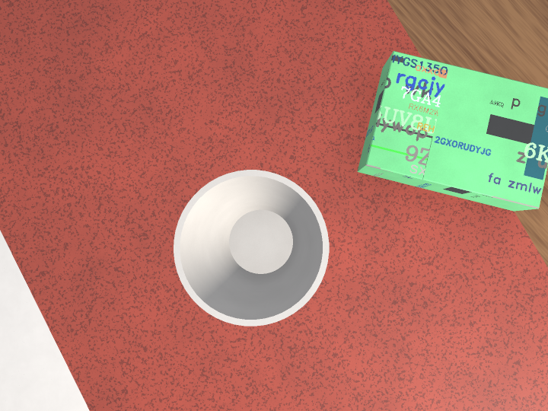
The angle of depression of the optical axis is 86°.
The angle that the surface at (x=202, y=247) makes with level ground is 85°.
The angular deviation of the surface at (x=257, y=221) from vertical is 90°.
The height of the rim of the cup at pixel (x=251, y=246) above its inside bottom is 129 millimeters.
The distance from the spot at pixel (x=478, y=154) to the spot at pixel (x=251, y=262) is 208 millimeters.
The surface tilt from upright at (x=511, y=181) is 90°.
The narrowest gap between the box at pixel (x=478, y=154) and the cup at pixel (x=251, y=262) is 71 millimeters.
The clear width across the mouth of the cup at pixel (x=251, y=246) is 78 millimeters.
